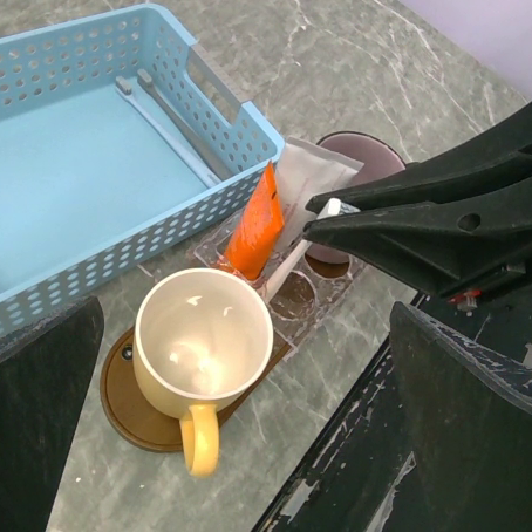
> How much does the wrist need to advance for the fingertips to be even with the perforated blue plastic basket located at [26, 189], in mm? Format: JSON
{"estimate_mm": 242}
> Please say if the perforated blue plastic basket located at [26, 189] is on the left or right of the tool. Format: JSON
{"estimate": "left"}
